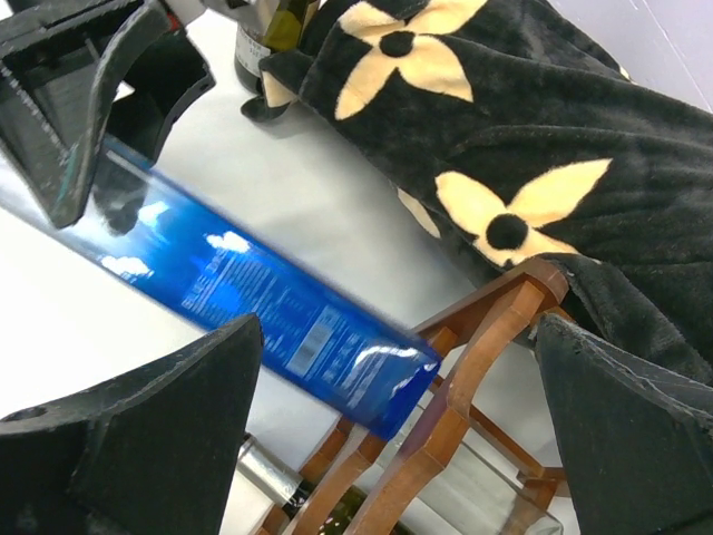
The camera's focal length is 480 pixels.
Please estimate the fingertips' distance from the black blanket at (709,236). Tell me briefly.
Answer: Around 251 mm, I'd say.
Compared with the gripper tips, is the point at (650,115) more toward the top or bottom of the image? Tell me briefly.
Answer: The point at (650,115) is nearer the top of the image than the gripper tips.
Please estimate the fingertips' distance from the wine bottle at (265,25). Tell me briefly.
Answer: Around 417 mm, I'd say.
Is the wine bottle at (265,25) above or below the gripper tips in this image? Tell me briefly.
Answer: The wine bottle at (265,25) appears above the gripper tips in the image.
